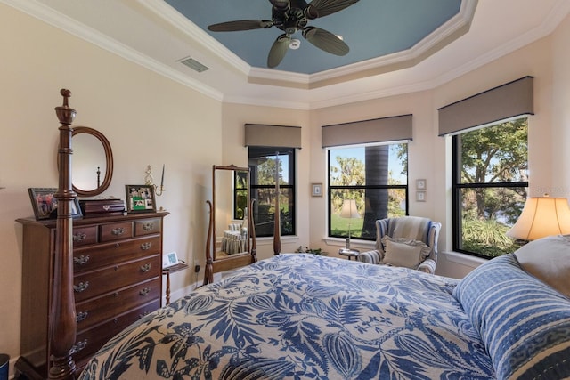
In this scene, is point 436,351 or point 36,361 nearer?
point 436,351

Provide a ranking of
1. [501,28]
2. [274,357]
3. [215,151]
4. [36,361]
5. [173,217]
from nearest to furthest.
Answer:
[274,357] < [36,361] < [501,28] < [173,217] < [215,151]

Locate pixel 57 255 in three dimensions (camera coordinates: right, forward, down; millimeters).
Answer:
(-1089, 1227, 315)

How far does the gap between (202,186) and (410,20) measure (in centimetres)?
299

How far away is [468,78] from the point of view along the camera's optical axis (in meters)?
2.94

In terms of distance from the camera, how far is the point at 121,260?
2.07 meters

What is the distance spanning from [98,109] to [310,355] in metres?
2.70

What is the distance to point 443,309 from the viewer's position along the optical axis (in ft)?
4.00

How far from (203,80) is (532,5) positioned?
3280 millimetres

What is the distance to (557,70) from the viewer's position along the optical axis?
2.13 metres

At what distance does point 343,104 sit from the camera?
3936 mm

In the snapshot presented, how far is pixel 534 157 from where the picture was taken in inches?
92.3

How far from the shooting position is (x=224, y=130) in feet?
12.5

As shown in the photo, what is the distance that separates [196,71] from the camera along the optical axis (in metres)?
3.09

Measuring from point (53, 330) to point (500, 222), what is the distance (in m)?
3.80

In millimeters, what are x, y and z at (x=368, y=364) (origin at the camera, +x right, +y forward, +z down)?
(278, 855, 582)

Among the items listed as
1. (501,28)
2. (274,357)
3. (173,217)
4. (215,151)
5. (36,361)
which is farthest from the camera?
(215,151)

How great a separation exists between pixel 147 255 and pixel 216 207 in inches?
52.3

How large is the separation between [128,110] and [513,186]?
404cm

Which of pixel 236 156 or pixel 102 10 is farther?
pixel 236 156

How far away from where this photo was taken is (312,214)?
4172 mm

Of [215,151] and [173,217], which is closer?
[173,217]

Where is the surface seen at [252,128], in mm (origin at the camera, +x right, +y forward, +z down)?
(-490, 3863, -926)
